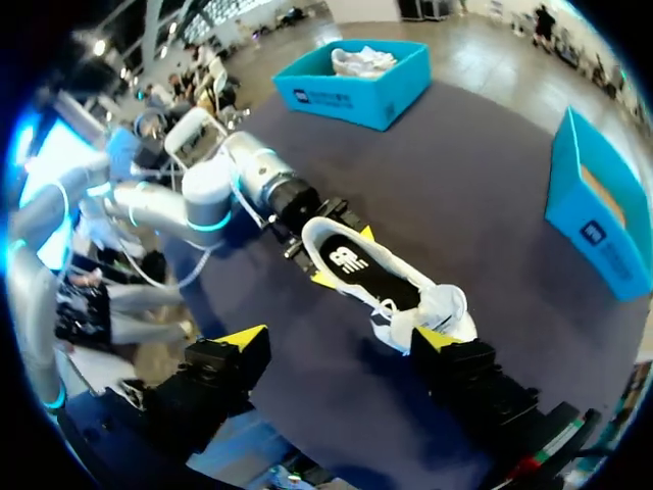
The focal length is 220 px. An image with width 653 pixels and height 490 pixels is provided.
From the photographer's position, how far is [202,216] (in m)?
0.33

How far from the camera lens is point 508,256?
0.29 meters

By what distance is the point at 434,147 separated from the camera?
1.301ft

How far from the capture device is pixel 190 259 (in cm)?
49.3

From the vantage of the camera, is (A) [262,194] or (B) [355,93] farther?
(B) [355,93]

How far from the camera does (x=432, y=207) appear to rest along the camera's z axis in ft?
1.18

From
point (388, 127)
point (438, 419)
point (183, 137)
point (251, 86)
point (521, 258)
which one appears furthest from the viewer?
point (251, 86)

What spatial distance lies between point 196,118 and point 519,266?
1.91 meters

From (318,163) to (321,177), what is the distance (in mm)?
44

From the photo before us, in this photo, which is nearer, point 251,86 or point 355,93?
point 355,93

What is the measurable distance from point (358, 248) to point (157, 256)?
7.913ft

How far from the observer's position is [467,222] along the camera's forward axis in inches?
13.08

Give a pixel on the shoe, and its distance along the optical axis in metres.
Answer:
(383, 281), 0.300 metres

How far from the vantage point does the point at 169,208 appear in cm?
32.1

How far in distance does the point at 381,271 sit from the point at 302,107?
21.57 inches

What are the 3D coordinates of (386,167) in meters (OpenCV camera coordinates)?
(0.093, -0.170, 0.412)

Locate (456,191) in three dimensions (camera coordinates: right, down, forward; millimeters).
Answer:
(219, -113, 355)

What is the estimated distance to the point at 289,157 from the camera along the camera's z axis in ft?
1.64
